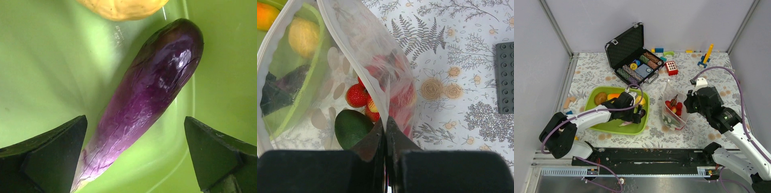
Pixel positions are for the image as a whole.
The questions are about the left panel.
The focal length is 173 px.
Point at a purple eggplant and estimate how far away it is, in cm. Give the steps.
Location: (154, 100)
Edge pixels: (113, 94), (153, 124)
Size in pixels = sqrt((153 - 113)**2 + (124 - 94)**2) = 50 px
Actual size ~ 3.9 cm
Depth = focal length * actual size / size in pixels = 173 * 3.9 / 50 = 13.5 cm
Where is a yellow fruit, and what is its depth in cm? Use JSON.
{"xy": [123, 8], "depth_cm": 9.0}
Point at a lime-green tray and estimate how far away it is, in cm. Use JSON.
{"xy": [227, 60], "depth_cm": 11.8}
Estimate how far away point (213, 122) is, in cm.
15.3
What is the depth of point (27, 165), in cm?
6.9
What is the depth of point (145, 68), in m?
0.120
